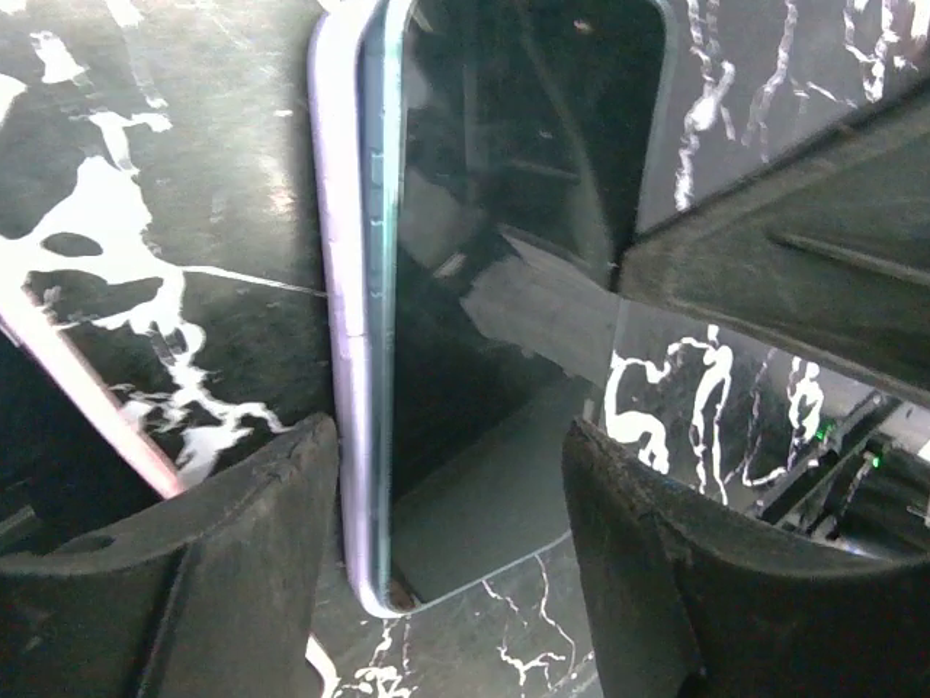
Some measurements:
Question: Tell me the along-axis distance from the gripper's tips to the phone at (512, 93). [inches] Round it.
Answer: 2 inches

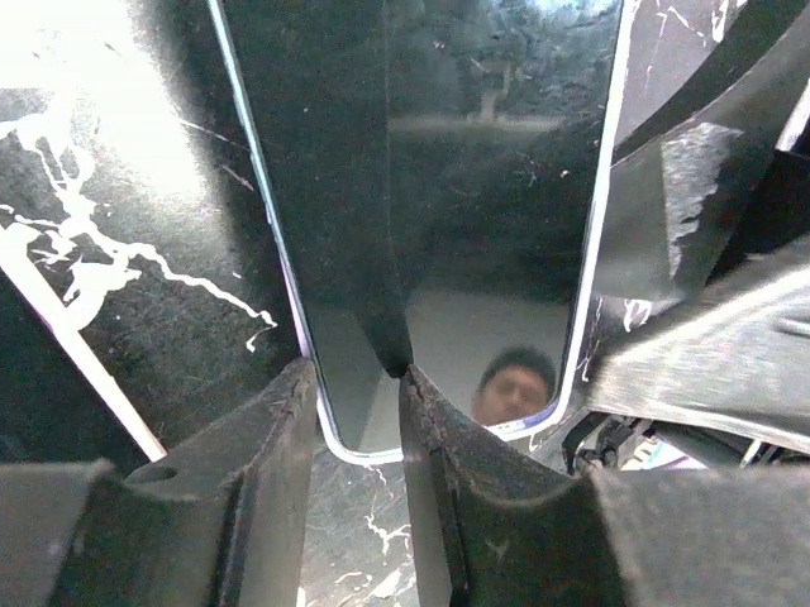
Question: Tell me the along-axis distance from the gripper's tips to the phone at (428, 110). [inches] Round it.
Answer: 1 inch

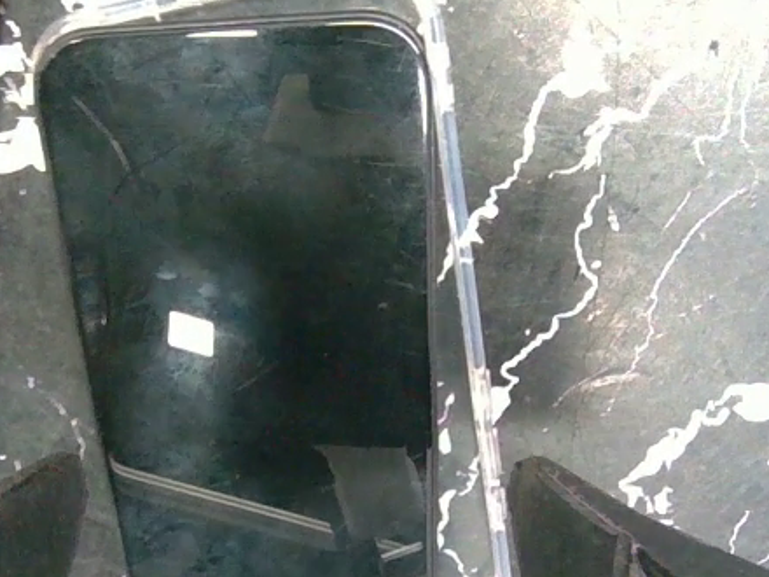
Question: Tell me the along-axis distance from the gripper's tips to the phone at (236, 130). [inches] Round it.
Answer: 2 inches

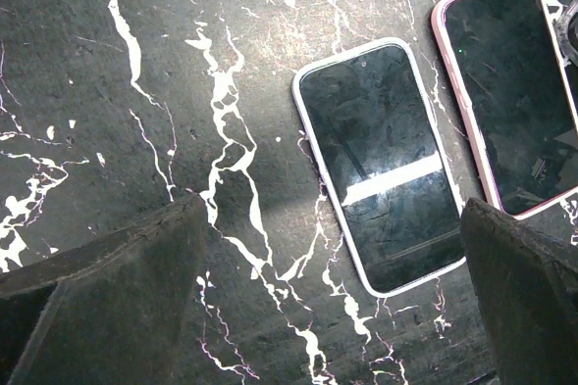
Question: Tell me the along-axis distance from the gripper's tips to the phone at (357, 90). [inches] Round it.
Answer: 4 inches

